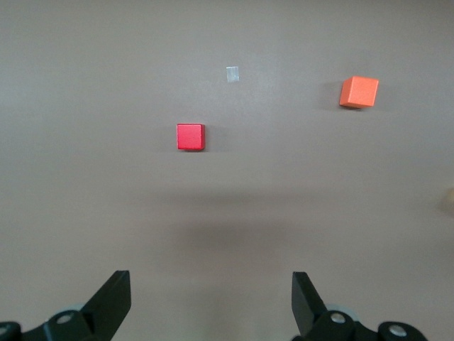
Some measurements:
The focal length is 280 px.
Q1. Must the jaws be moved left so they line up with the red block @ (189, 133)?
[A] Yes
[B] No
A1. A

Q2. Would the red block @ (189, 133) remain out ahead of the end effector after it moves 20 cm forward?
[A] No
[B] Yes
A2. B

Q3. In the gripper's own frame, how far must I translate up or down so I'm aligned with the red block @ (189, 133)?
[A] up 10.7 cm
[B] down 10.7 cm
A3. A

